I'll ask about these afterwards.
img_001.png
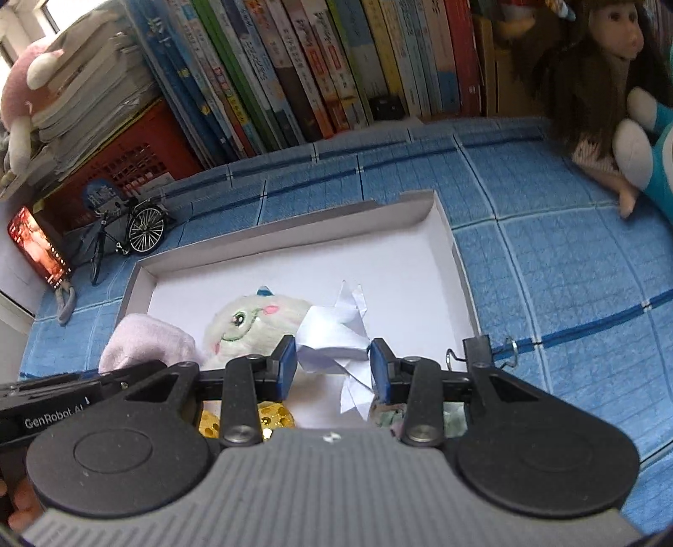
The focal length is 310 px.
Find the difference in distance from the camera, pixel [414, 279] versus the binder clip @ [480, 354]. about 72 millimeters
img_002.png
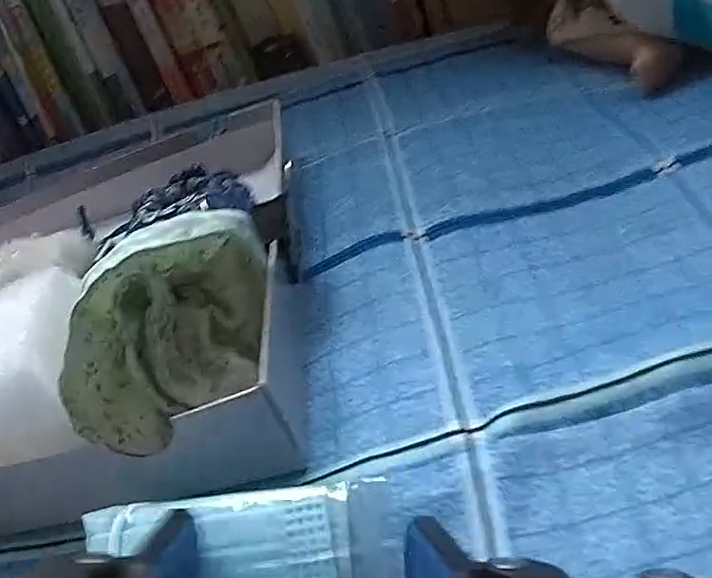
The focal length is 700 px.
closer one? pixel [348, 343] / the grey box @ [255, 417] the grey box @ [255, 417]
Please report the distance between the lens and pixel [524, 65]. about 402 millimeters
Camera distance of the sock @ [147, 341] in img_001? about 191 millimeters
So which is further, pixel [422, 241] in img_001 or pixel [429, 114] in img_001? pixel [429, 114] in img_001
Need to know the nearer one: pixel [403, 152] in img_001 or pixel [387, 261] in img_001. pixel [387, 261] in img_001
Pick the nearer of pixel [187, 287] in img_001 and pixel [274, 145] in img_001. pixel [187, 287] in img_001
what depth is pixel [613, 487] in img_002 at about 164 millimeters
